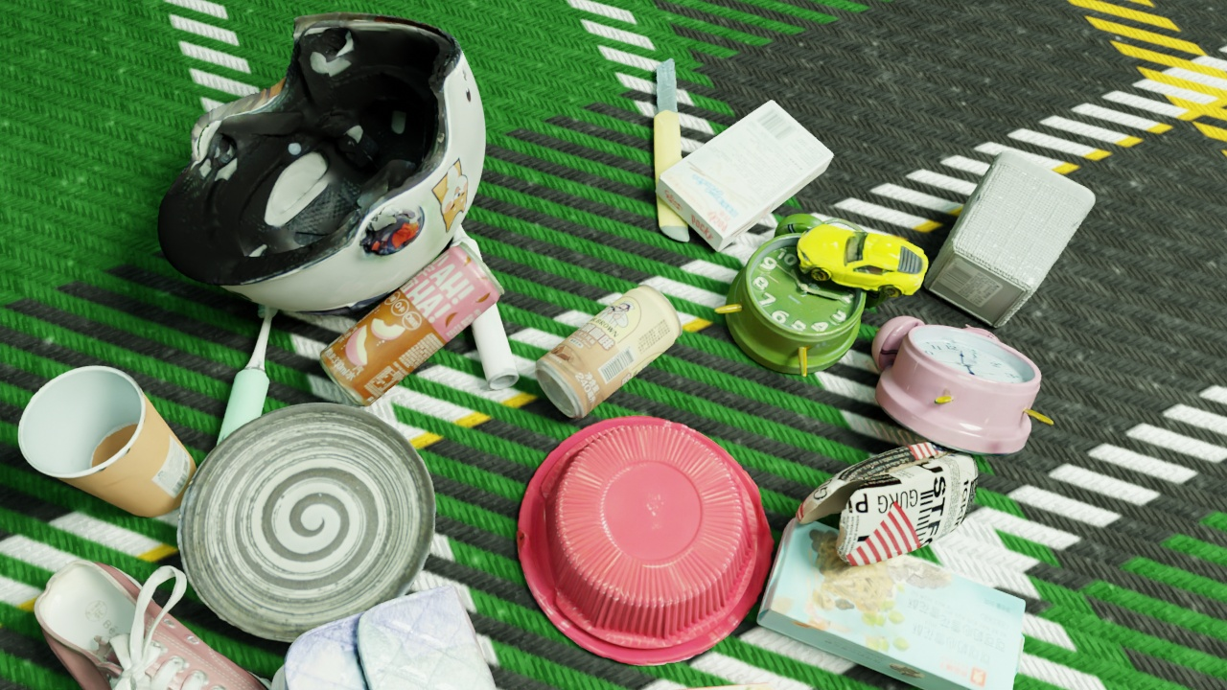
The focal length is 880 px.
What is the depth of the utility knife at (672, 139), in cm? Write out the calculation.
Edge pixels: (659, 64), (674, 240)
True size parallel to the image plane ≈ 17.0 cm
Apparent size = √((674 − 659)² + (240 − 64)²) = 177 px
Distance = focal length × true size ÷ apparent size = 880 × 17.0 ÷ 177 = 84.5 cm
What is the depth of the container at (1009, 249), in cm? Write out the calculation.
Edge pixels: (1051, 170), (958, 307)
True size parallel to the image plane ≈ 14.4 cm
Apparent size = √((1051 − 958)² + (307 − 170)²) = 166 px
Distance = focal length × true size ÷ apparent size = 880 × 14.4 ÷ 166 = 76.3 cm
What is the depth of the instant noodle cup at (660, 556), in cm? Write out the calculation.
Edge pixels: (517, 539), (772, 539)
True size parallel to the image plane ≈ 18.8 cm
Apparent size = 772 − 517 = 255 px
Distance = focal length × true size ÷ apparent size = 880 × 18.8 ÷ 255 = 64.9 cm
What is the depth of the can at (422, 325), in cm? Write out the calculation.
Edge pixels: (337, 385), (485, 264)
True size parallel to the image plane ≈ 15.2 cm
Apparent size = √((485 − 337)² + (385 − 264)²) = 191 px
Distance = focal length × true size ÷ apparent size = 880 × 15.2 ÷ 191 = 70.0 cm
